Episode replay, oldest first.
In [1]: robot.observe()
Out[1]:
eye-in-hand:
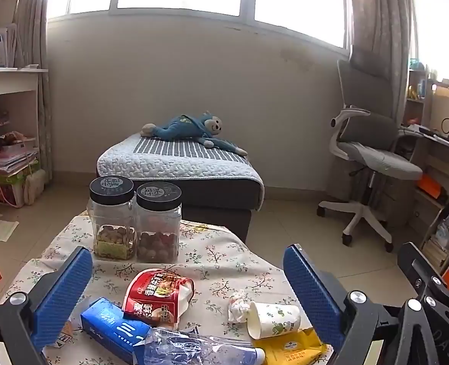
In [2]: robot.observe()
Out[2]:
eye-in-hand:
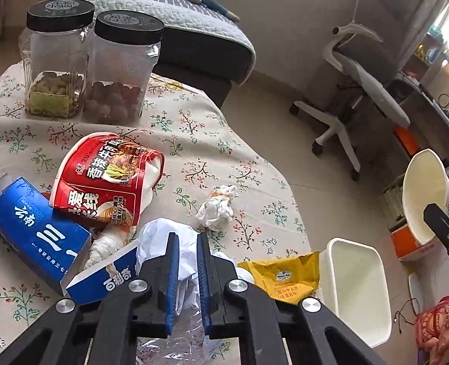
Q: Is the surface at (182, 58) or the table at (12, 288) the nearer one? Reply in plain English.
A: In the comparison between the surface at (182, 58) and the table at (12, 288), the closer to the camera is the table at (12, 288).
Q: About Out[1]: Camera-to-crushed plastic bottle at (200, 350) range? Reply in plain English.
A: The photo places the crushed plastic bottle at (200, 350) at a depth of 27.4 cm.
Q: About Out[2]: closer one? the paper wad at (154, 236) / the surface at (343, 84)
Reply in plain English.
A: Of the paper wad at (154, 236) and the surface at (343, 84), the one in front from the camera's view is the paper wad at (154, 236).
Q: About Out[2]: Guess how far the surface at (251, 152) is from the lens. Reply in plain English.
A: The photo places the surface at (251, 152) at a depth of 42.8 cm.
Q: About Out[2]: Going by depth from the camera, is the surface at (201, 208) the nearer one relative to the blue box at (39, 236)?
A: no
